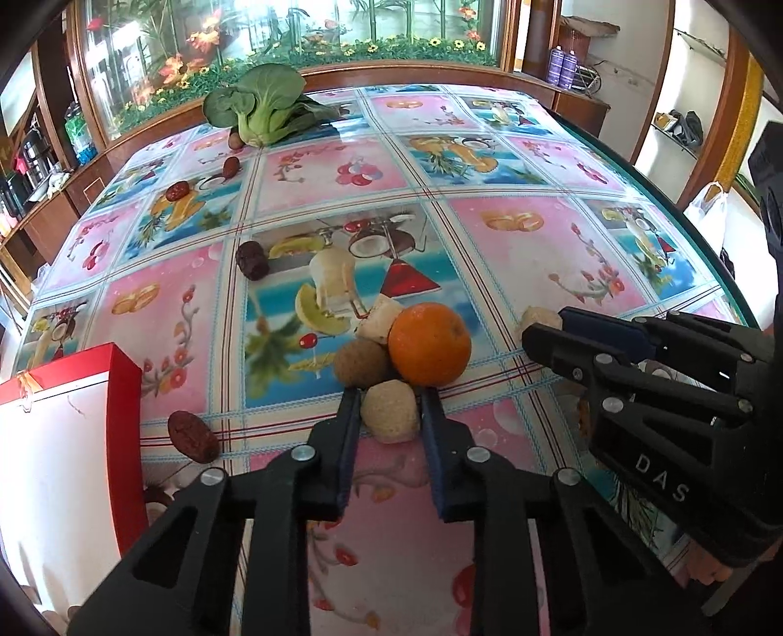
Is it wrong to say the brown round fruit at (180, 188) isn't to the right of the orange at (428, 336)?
no
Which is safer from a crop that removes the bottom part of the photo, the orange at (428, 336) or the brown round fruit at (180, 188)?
the brown round fruit
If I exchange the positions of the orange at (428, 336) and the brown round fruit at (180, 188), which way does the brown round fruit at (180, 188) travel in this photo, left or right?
right
